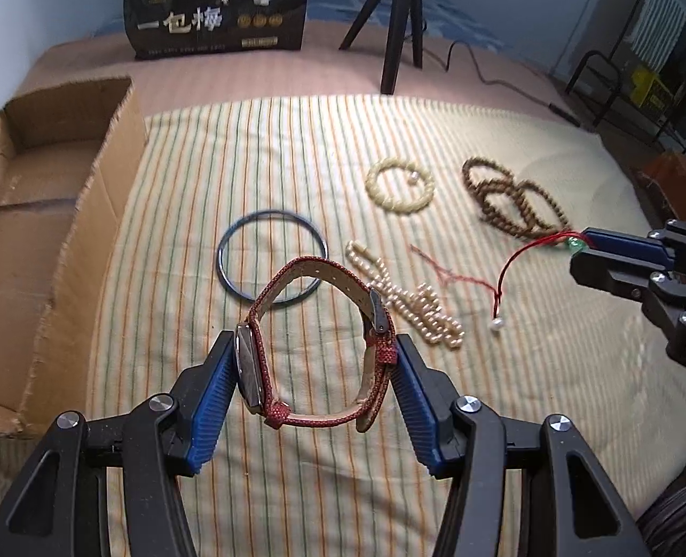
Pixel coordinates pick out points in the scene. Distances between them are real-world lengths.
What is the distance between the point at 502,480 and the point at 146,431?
0.080 m

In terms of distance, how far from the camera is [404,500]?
0.149 meters

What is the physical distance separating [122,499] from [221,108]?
12.50 inches

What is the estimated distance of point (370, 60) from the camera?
1.221 feet

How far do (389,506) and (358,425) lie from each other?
8.8 centimetres

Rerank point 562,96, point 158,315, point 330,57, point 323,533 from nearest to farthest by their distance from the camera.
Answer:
point 323,533
point 158,315
point 330,57
point 562,96

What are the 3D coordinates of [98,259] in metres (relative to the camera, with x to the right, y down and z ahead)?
(-0.143, -0.009, 0.155)

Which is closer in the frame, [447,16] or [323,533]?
[323,533]

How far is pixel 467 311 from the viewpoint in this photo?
21.1 cm

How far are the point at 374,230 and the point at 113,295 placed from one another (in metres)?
0.178

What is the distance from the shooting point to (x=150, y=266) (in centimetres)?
18.2

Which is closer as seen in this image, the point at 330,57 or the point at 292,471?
the point at 292,471

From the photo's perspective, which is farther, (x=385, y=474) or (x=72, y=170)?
(x=72, y=170)

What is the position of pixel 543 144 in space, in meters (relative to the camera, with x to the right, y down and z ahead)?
(0.264, -0.165, 0.342)

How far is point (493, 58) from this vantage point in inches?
18.95

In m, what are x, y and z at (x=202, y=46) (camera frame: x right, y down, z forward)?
(-0.171, -0.290, 0.308)

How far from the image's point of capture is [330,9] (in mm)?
503

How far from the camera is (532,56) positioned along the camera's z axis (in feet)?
4.607

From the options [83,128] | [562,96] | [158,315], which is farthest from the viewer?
[562,96]

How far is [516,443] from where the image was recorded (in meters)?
0.069

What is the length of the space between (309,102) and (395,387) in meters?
0.277

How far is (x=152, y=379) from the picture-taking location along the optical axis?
0.154 meters

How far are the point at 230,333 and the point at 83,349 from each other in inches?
4.22
